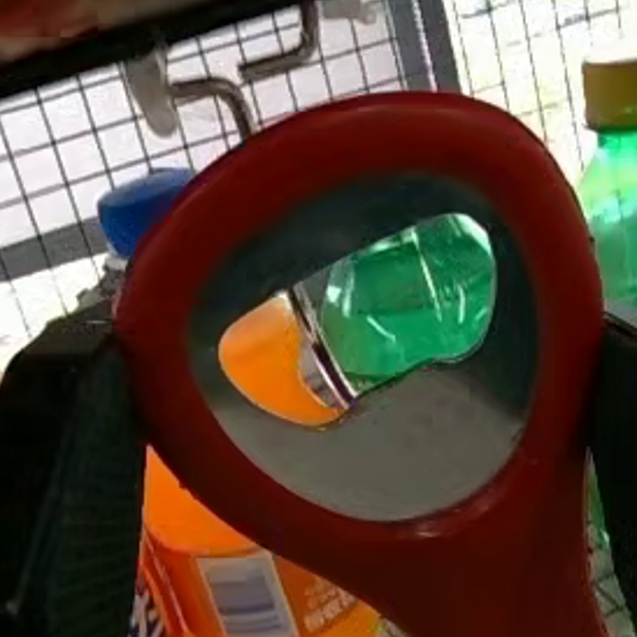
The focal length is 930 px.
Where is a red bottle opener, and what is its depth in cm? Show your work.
Position in the image: (531, 631)
Endpoints: (156, 451), (583, 420)
Size in pixels = √((583 - 156)² + (451 - 420)²) = 428 px
Real size ≈ 4.2 cm
Distance = focal length · real size / size in pixels = 930 · 4.2 / 428 = 9.1 cm
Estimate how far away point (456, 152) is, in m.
0.083
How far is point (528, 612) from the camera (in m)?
0.098
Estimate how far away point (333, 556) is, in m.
0.092
